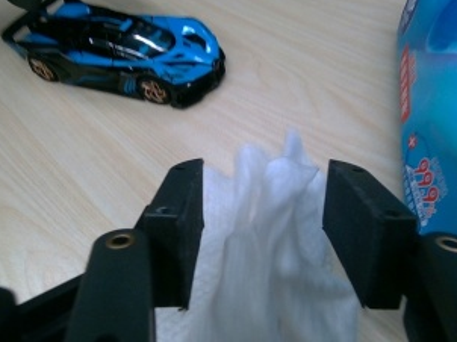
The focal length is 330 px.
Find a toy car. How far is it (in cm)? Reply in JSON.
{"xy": [147, 58], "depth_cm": 21.0}
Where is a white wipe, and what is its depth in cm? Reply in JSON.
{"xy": [271, 295], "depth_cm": 12.1}
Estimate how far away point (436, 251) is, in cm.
6.2
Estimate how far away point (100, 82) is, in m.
0.219
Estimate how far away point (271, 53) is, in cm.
24.3
